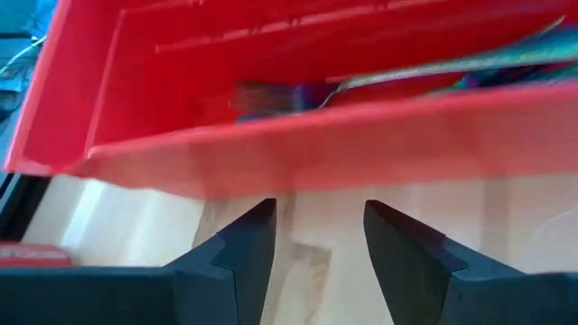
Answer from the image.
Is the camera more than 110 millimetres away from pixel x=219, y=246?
Nope.

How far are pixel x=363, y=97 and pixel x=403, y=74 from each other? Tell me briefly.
~28 millimetres

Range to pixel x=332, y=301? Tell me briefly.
Roughly 162 millimetres from the viewpoint.

